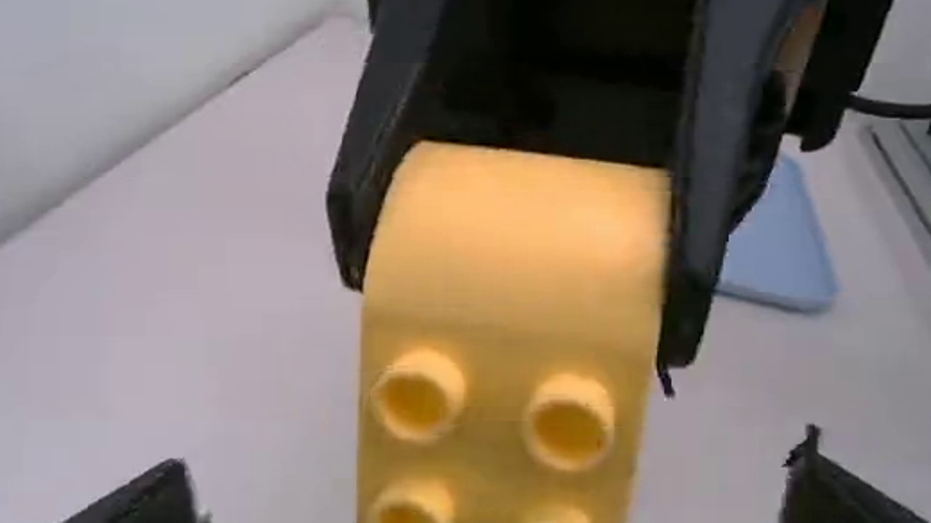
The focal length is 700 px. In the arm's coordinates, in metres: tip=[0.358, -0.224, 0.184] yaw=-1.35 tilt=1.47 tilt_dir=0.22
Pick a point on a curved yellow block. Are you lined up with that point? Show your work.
Curved yellow block: pixel (516, 255)
Spot straight below the gripper: (489, 495)
Offset right in the picture ~ 0.000 m
Offset up in the picture ~ 0.002 m
Picture right, in the arm's axes = (cos(yaw), sin(yaw)) = (cos(-1.35), sin(-1.35)) = (0.219, -0.976)
Picture up, in the arm's axes = (-sin(yaw), cos(yaw)) = (0.976, 0.219)
Move = offset right * picture right + offset up * picture up = 0.000 * (0.219, -0.976) + 0.002 * (0.976, 0.219) = (0.002, 0.000) m
Target = tip + move = (0.358, -0.224) + (0.002, 0.000) = (0.360, -0.224) m
Distance to move = sqrt(0.002**2 + 0.000**2) = 0.002 m
Lined up (within 0.02 m)? 0.002 < 0.02, so yes
